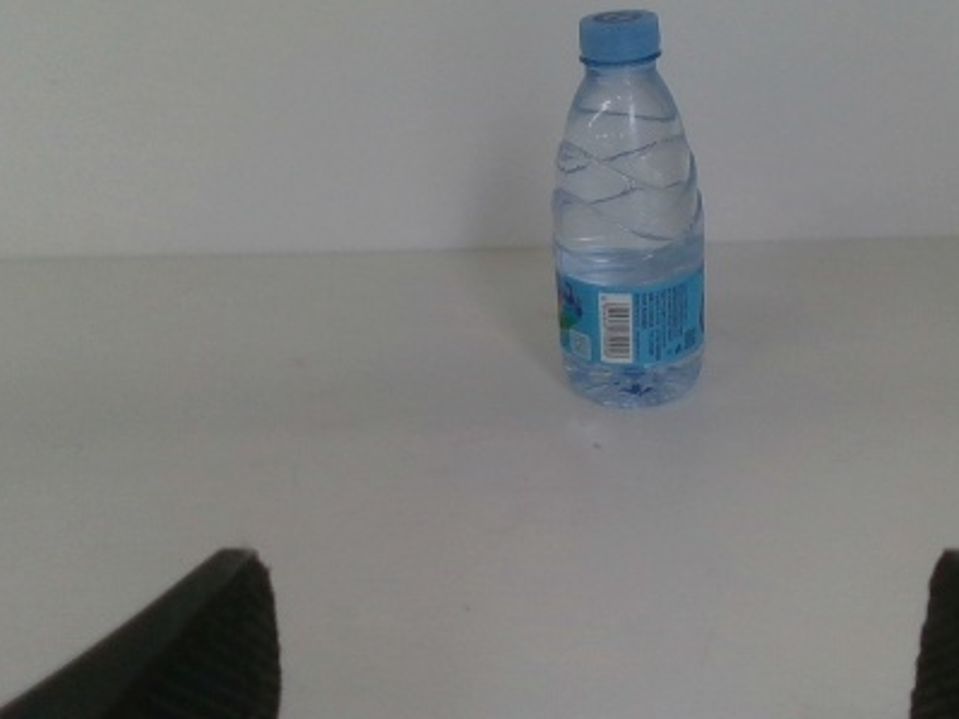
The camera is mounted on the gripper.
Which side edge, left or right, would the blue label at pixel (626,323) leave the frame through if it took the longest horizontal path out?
Left.
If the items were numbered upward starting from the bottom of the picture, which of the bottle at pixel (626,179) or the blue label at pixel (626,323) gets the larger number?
The bottle.
